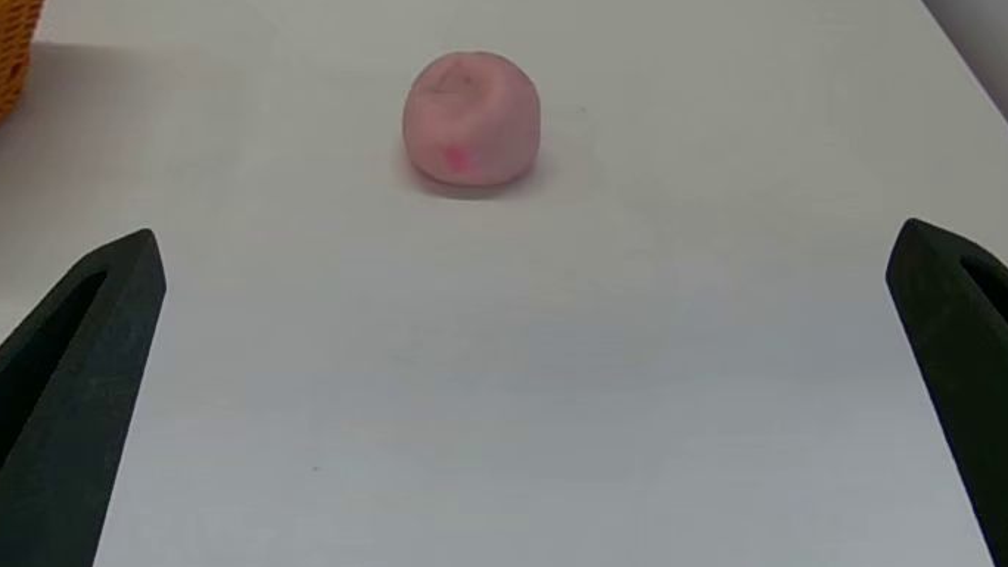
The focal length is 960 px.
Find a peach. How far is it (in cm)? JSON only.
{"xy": [472, 118], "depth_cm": 40.4}
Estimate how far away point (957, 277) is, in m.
0.107
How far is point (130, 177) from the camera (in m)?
0.425
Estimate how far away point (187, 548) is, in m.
0.279
